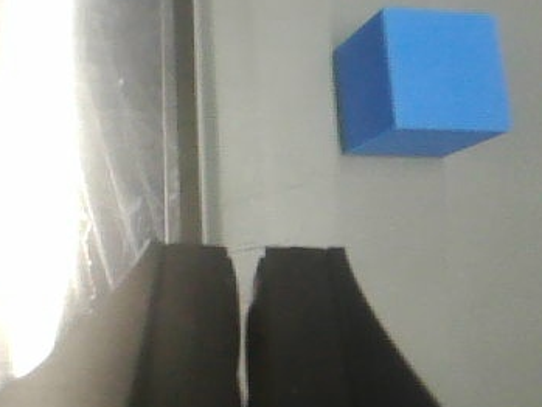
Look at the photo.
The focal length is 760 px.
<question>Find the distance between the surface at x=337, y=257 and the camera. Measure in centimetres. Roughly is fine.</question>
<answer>Somewhere near 11cm.</answer>
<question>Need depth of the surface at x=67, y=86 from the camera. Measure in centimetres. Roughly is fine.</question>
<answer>23cm, roughly.</answer>
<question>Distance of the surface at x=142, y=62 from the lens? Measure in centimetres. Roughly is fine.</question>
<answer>About 24cm.</answer>
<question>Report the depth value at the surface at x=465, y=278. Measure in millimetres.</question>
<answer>Depth: 252mm.</answer>
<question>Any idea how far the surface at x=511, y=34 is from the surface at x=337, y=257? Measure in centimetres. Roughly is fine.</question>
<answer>Around 19cm.</answer>
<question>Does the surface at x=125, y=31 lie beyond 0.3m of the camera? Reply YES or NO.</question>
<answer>NO</answer>
